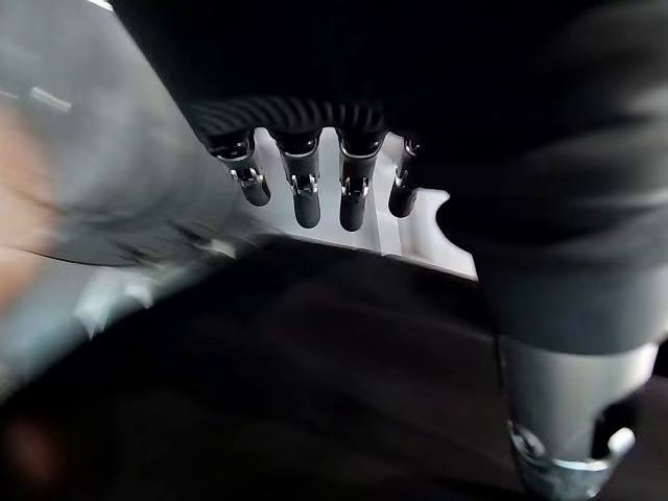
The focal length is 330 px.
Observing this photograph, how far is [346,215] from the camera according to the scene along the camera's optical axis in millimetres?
197

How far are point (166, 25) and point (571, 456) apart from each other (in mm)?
137

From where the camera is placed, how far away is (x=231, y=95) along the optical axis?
7.7 cm

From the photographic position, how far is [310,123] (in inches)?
3.49

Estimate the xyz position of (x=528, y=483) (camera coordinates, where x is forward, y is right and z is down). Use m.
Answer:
(0.107, 0.061, 0.070)

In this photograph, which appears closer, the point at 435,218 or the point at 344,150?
the point at 435,218

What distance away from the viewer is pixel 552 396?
0.240 ft

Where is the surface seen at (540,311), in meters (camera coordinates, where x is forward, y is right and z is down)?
(0.063, 0.038, 0.008)

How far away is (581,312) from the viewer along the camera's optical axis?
0.06 m

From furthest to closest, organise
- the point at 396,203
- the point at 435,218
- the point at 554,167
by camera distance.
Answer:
the point at 396,203 → the point at 435,218 → the point at 554,167

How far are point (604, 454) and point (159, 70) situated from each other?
0.473 ft

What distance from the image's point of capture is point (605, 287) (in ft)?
0.18

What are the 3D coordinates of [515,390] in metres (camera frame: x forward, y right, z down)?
(0.083, 0.044, 0.031)

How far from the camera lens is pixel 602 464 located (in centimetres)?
8.9

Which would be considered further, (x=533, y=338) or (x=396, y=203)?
(x=396, y=203)

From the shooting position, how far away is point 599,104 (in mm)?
46

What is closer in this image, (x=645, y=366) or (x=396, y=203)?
(x=645, y=366)

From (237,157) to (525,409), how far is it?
0.13 m

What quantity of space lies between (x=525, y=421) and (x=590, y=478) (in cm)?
3.4

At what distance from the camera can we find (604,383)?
66mm

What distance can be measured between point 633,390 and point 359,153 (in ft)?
0.35

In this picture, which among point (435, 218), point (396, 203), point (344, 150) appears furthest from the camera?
point (396, 203)

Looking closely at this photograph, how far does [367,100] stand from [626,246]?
5.4 cm
